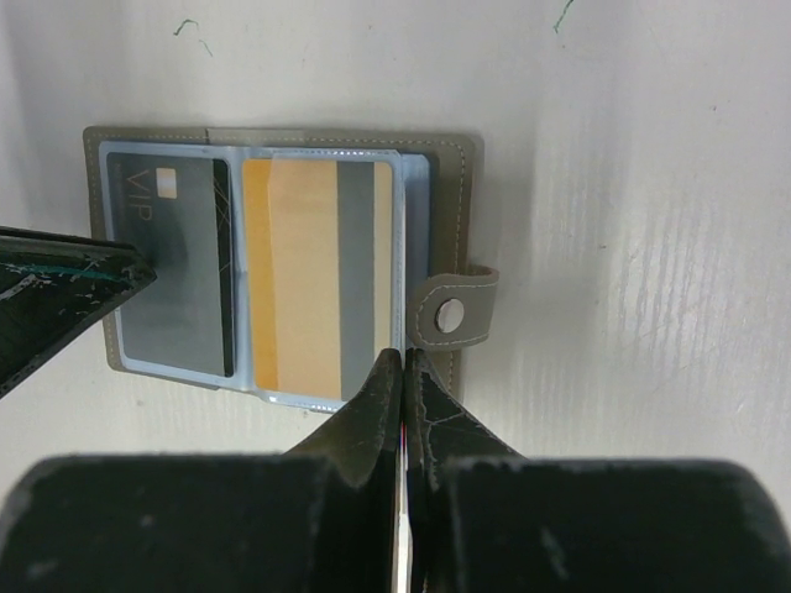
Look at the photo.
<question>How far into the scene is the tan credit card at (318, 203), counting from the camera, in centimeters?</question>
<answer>17.8 centimeters</answer>
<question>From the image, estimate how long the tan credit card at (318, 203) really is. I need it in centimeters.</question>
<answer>8.5 centimeters</answer>
